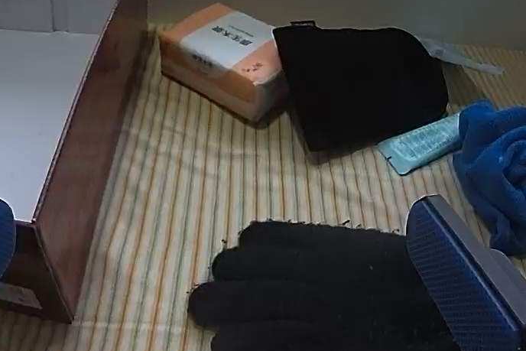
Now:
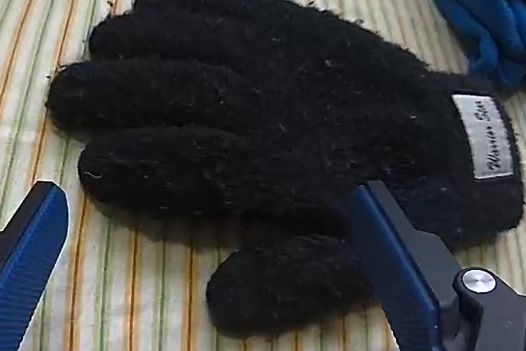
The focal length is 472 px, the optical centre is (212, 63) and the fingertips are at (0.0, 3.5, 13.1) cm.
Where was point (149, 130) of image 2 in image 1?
[254, 324]
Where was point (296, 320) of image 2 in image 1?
out of view
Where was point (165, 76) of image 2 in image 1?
[263, 290]
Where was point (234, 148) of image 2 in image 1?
[307, 331]
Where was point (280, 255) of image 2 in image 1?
out of view
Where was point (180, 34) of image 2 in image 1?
[272, 263]
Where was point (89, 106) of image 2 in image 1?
[217, 312]
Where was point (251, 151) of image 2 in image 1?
[318, 332]
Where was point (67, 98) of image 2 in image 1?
[202, 307]
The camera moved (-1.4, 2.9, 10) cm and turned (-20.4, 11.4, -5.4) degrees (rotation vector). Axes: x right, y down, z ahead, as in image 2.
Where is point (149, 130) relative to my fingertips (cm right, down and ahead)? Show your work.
In image 1: (254, 324)
Lens distortion: too large to triangulate
Depth by eye ≈ 14.6 cm
Right of the camera = (x - centre x) · depth / focal length = (149 - 212) · 14.6 / 472 = -1.9 cm
Down from the camera = (y - centre y) · depth / focal length = (130 - 63) · 14.6 / 472 = 2.1 cm
From the fingertips = (right, down, depth) - fingertips = (-1.9, 2.1, 14.6) - (0.0, 3.5, 13.1) = (-1.9, -1.4, 1.5) cm
Between the fingers? no
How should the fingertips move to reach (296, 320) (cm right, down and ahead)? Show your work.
In image 1: out of view, so can't triangulate
Depth by eye ≈ 13.3 cm
Right of the camera ≈ 2.7 cm
Down from the camera ≈ 8.2 cm
From the fingertips = (right, down, depth) - fingertips = (2.7, 8.2, 13.3) - (0.0, 3.5, 13.1) = (2.7, 4.7, 0.2) cm
Between the fingers? no
